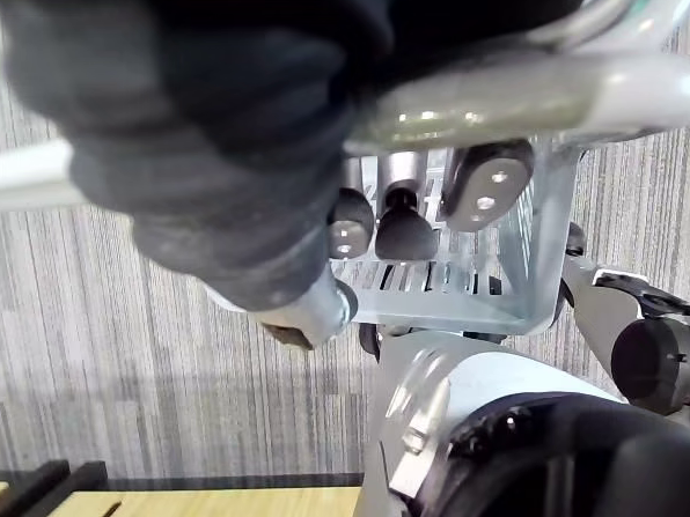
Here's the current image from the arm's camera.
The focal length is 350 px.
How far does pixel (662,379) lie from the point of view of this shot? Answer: about 0.281 meters
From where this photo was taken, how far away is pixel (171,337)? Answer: about 0.709 meters
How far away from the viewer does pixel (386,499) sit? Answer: about 0.125 meters
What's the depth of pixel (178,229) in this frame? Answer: about 0.062 meters
